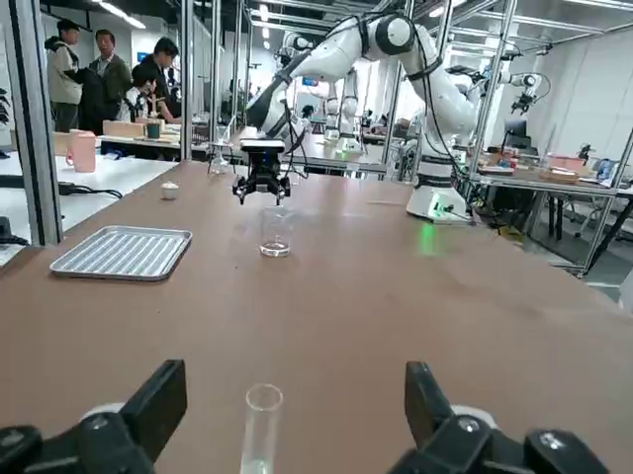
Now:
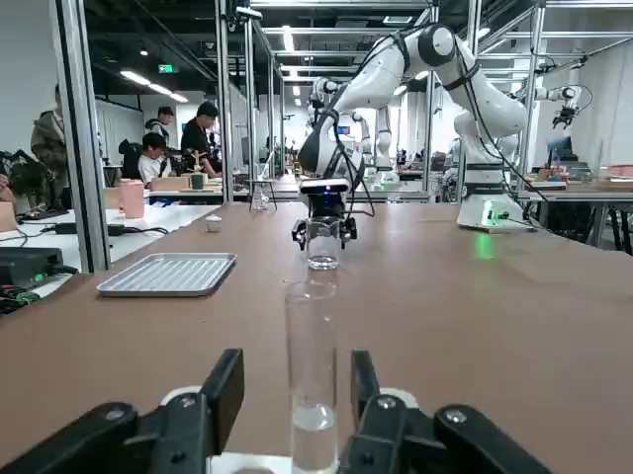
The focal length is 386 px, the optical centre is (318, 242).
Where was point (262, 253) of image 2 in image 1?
[218, 231]
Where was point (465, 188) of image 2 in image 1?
[417, 177]
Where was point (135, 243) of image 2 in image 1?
[86, 207]
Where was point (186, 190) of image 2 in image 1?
[141, 138]
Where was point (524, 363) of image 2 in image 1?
[435, 371]
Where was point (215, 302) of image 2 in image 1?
[170, 289]
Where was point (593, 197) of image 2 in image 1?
[535, 186]
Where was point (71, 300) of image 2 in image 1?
[22, 278]
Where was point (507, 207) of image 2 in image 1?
[453, 201]
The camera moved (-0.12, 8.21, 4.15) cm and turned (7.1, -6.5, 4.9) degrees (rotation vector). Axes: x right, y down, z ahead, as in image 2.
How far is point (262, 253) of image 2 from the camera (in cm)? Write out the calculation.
In image 1: (218, 231)
Lens distortion: small
Without the rotation = (218, 231) rotated by (-7.1, 6.5, -4.9) degrees = (265, 285)
Shift in y = 285 - 253 = 32 px
Pixels from centre = 285 - 242 = 43 px
Depth = (focal length * move down - pixels from centre * move ahead) / shift = (386 * 8.21 - 43 * 4.15) / 32 = (3169.06 - 178.45) / 32 = 2990.61 / 32 = 93.5 cm
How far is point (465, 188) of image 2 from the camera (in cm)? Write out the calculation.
In image 1: (417, 177)
Lens distortion: small
Without the rotation = (417, 177) rotated by (-7.1, 6.5, -4.9) degrees = (459, 214)
Shift in y = 214 - 188 = 26 px
Pixels from centre = 214 - 242 = -28 px
Depth = (focal length * move down - pixels from centre * move ahead) / shift = (386 * 8.21 - (-28) * 4.15) / 26 = (3169.06 - (-116.2)) / 26 = 3285.26 / 26 = 126.4 cm
